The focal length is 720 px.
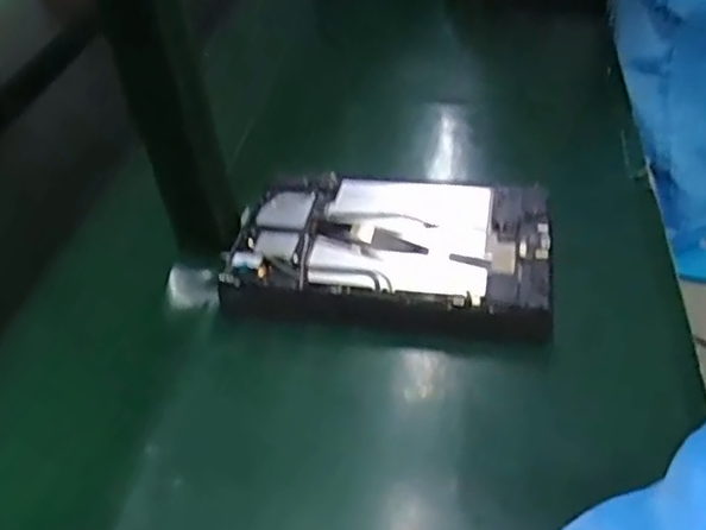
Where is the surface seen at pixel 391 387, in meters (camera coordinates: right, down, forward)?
(0.028, 0.090, 0.522)

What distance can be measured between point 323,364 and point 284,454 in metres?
0.071

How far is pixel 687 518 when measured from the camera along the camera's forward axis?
30.1 cm

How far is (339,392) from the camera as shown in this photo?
523mm

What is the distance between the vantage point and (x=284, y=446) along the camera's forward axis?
0.520 m

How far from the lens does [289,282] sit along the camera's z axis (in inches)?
20.76

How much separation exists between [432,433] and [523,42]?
0.612 metres

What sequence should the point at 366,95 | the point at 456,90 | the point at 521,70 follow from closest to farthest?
the point at 521,70 → the point at 456,90 → the point at 366,95

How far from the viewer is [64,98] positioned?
850 millimetres

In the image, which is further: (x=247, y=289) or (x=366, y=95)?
(x=366, y=95)

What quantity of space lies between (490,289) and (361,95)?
2.725ft

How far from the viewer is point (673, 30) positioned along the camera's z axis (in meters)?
0.780

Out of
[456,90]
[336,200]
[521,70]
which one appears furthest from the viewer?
[456,90]

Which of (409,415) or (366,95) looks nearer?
(409,415)

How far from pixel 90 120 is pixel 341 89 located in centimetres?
55.3

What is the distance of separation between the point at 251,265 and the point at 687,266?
615 millimetres

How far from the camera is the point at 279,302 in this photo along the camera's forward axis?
0.525 m

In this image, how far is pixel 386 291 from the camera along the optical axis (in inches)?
20.32

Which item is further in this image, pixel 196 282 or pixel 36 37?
pixel 36 37

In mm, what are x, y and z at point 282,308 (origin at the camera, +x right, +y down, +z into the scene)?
(-52, 32, 525)

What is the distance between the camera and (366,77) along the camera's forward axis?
1.220m

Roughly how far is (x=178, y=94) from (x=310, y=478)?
0.291 metres

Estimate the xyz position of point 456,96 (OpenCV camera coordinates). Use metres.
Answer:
(0.153, -0.248, 1.055)
